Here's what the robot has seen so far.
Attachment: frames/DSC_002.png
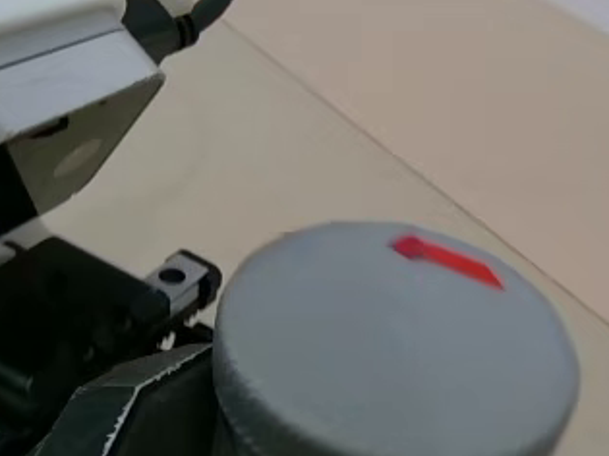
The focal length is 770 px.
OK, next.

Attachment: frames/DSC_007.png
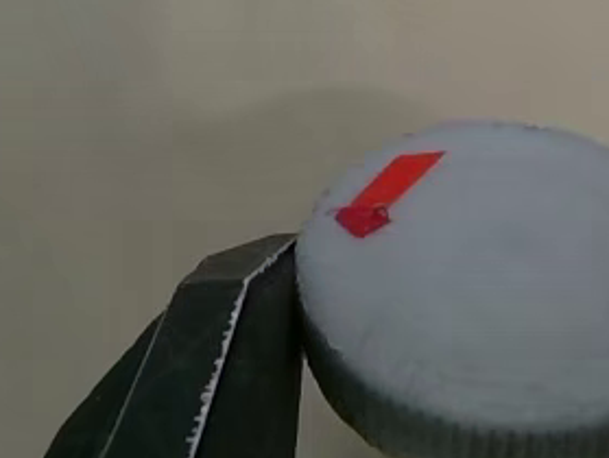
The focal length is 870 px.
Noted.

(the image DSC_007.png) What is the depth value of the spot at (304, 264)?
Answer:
91 millimeters
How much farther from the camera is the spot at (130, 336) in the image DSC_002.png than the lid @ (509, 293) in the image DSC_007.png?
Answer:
71 millimeters
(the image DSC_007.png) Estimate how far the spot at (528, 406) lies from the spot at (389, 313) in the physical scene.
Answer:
17 millimeters
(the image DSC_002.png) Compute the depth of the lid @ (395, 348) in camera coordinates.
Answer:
91 millimeters
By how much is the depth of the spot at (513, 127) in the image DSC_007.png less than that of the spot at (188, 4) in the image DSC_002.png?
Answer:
69 millimeters
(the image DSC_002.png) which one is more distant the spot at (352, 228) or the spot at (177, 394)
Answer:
the spot at (352, 228)
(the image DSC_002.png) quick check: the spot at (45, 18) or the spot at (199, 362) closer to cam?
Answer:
the spot at (199, 362)
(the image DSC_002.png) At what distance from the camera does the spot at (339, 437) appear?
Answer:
81 millimeters
